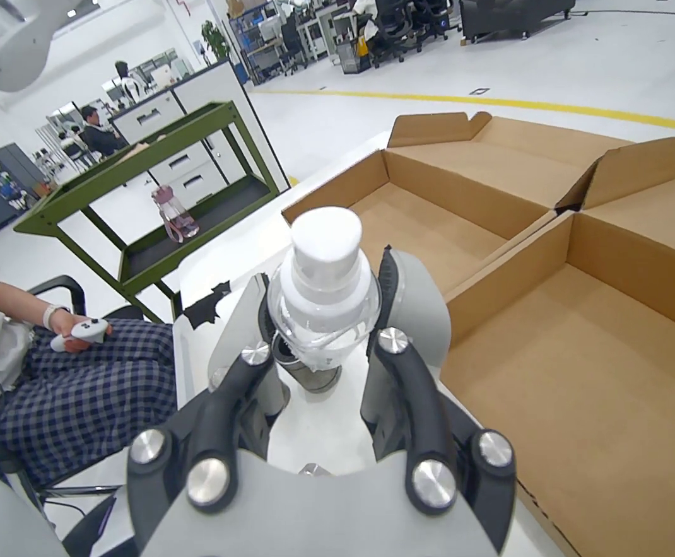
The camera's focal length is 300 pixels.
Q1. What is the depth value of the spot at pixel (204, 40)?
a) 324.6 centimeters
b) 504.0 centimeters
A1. b) 504.0 centimeters

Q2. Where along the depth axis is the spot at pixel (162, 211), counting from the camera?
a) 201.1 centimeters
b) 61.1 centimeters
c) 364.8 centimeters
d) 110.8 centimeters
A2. d) 110.8 centimeters

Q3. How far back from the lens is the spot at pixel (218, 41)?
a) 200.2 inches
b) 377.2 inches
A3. a) 200.2 inches

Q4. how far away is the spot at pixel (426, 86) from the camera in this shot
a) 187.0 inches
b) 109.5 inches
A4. b) 109.5 inches

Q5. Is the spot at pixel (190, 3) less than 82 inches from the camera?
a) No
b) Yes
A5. a) No

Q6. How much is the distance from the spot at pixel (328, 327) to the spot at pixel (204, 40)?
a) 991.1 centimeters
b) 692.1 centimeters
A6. b) 692.1 centimeters

